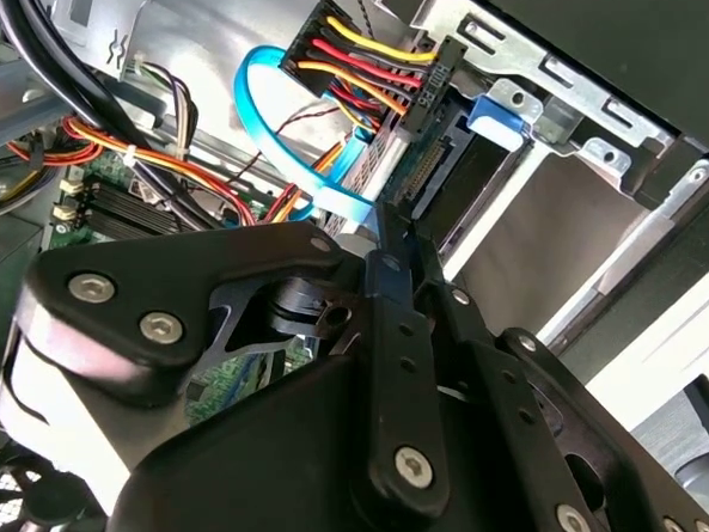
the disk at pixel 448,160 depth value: 152 mm
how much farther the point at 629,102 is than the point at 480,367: 35 mm
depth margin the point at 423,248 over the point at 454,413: 52 mm
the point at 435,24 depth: 118 mm
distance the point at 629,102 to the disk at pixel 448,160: 52 mm
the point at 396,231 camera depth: 141 mm
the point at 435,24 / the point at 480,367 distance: 84 mm
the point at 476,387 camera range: 89 mm
